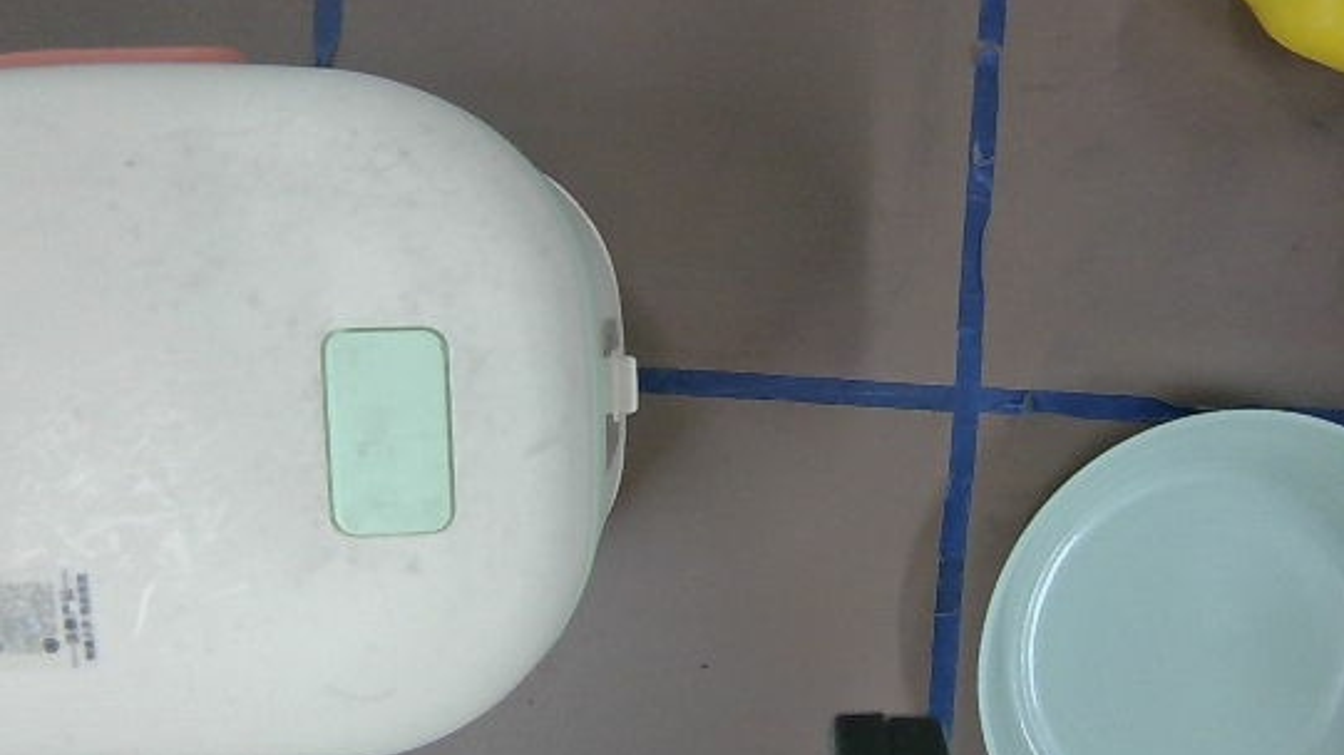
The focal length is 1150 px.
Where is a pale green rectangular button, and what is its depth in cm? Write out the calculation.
Location: (388, 408)
Edges: (384, 331), (393, 532)
Size in pixels = sqrt((393 - 384)^2 + (532 - 331)^2) = 201 px
Real size ≈ 4.3 cm
Depth = focal length * real size / size in pixels = 1150 * 4.3 / 201 = 24.6 cm
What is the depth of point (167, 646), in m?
0.246
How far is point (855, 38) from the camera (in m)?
0.430
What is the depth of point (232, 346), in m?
0.243
